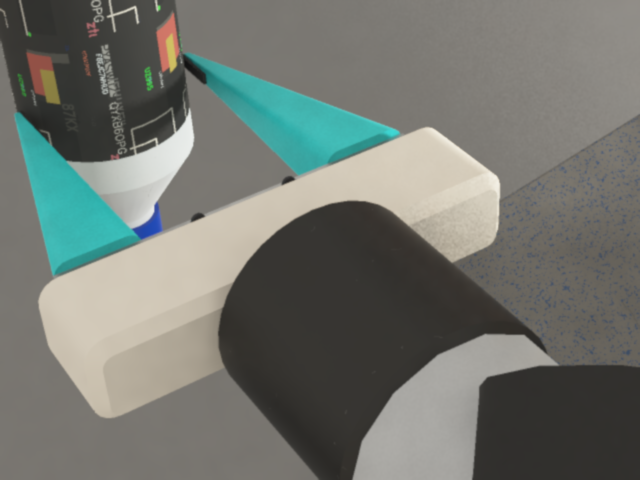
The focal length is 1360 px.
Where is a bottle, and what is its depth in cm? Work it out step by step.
Position in the image: (104, 93)
Edge pixels: (35, 124), (188, 103)
Size in pixels = sqrt((188 - 35)^2 + (124 - 103)^2) = 154 px
Real size: about 6.0 cm
Depth = focal length * real size / size in pixels = 1360 * 6.0 / 154 = 53.0 cm
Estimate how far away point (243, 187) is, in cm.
186.5
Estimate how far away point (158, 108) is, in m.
0.512
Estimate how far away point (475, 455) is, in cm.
32.6
